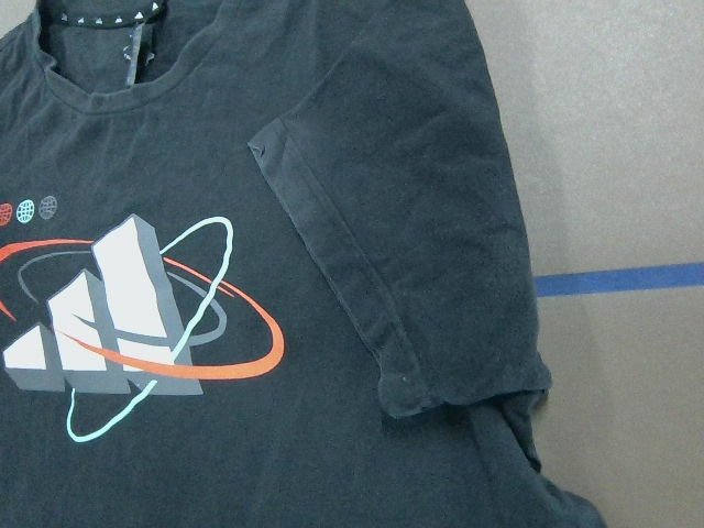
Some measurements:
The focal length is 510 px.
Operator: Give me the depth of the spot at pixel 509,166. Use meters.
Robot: approximately 0.238 meters
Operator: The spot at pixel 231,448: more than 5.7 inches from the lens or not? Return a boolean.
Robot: true
